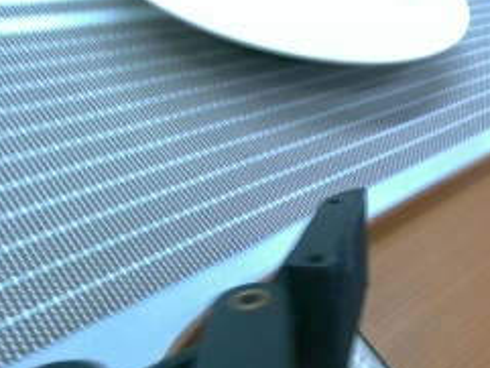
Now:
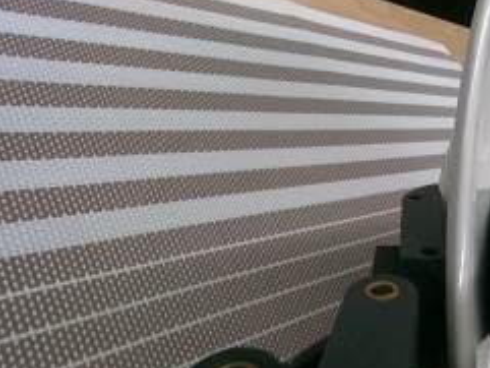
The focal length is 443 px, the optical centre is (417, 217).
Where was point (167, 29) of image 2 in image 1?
out of view
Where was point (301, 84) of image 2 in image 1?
out of view
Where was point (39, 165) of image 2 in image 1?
out of view
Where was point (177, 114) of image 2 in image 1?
out of view
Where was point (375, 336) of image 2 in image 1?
on the gripper
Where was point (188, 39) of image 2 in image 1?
out of view
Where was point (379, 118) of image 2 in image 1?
out of view
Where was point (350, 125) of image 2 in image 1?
out of view
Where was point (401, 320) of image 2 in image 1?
on the gripper
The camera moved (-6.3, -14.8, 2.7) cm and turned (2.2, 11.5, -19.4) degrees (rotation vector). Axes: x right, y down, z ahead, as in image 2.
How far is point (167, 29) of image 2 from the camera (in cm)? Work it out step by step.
Match in image 1: out of view, so can't triangulate
Estimated depth ~ 21.5 cm
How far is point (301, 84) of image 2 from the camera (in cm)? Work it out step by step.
Match in image 1: out of view, so can't triangulate
Estimated depth ~ 26.2 cm
